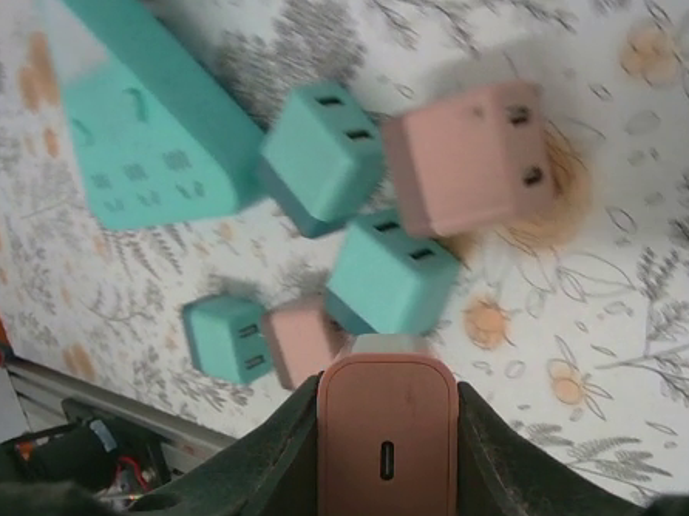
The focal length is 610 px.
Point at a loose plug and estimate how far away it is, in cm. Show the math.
Location: (325, 153)
Edges: (278, 200), (365, 112)
Apparent span = sqrt((365 - 278)^2 + (200 - 112)^2) = 124 px
Physical span: about 4.8 cm
Depth = focal length * physical span / apparent span = 610 * 4.8 / 124 = 23.6 cm
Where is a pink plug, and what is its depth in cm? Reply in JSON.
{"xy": [390, 462], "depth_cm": 11.7}
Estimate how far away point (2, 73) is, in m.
0.46
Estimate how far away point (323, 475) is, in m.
0.12
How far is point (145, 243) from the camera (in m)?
0.39
